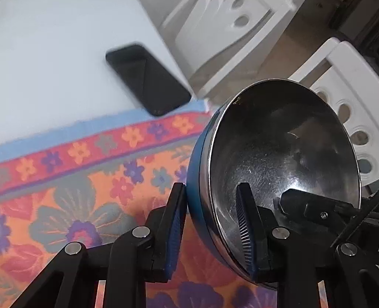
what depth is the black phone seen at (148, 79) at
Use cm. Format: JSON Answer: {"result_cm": 34.2}
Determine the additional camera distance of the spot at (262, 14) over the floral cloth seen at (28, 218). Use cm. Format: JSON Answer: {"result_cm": 25.4}
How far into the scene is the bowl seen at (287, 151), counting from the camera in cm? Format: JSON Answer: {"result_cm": 15.2}
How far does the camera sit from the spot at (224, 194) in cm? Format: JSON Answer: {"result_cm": 14.3}
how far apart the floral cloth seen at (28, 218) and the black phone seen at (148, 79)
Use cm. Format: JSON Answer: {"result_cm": 26.5}
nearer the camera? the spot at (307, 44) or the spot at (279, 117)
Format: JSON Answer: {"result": "spot at (279, 117)"}
